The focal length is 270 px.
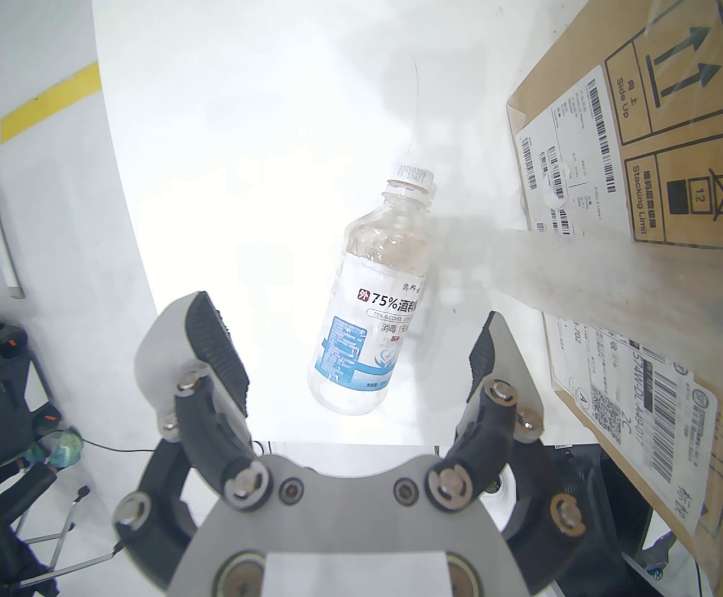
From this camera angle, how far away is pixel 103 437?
4.197 ft

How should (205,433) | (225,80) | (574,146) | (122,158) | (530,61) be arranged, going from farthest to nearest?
(122,158)
(225,80)
(530,61)
(574,146)
(205,433)

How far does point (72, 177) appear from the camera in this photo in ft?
3.103

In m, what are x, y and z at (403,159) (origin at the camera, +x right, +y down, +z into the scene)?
(0.039, -0.108, 0.205)

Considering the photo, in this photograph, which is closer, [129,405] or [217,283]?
[217,283]

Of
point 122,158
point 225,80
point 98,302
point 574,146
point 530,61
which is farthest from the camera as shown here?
point 98,302

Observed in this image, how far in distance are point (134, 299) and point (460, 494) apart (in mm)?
1321

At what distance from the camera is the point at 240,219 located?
238 millimetres

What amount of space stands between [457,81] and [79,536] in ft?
9.571

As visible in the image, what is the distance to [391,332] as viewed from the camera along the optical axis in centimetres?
18.0

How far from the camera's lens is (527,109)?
0.516ft

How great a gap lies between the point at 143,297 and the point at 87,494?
4.693 ft

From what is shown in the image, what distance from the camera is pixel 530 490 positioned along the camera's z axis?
0.228 ft

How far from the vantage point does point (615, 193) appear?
105mm

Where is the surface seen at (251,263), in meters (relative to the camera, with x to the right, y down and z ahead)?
(-0.092, -0.035, 0.248)

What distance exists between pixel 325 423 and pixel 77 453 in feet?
6.133

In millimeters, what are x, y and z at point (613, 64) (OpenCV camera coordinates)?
(95, -86, 85)

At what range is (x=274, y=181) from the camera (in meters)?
0.225

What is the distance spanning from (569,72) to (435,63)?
0.106m

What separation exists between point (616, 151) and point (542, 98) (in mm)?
64

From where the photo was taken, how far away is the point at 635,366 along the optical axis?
119mm

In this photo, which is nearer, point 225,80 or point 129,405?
point 225,80

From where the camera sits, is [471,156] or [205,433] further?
[471,156]
